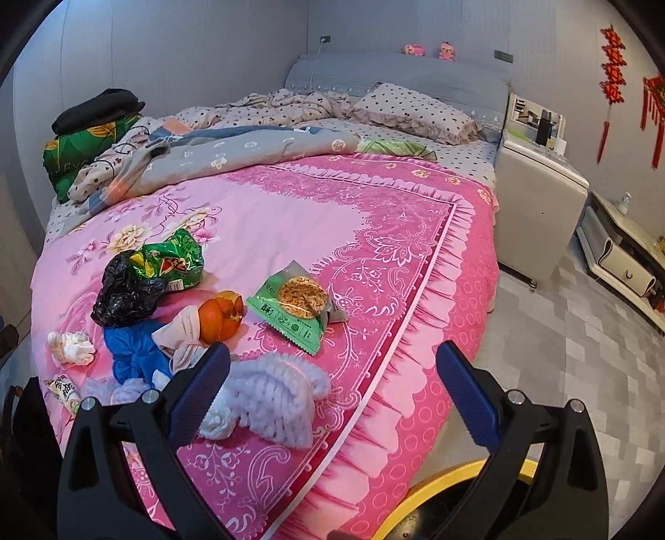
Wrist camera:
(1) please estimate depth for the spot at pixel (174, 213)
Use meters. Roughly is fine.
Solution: 0.46 m.
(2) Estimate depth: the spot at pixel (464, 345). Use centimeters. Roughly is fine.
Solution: It's roughly 25 cm from the lens.
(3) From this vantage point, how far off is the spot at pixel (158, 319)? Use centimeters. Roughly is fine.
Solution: Roughly 25 cm.
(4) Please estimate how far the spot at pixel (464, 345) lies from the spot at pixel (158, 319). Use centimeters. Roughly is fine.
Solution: That's roughly 36 cm.
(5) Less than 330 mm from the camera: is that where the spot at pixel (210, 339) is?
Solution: Yes
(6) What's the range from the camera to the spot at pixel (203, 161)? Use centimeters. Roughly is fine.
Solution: 63 cm, roughly.
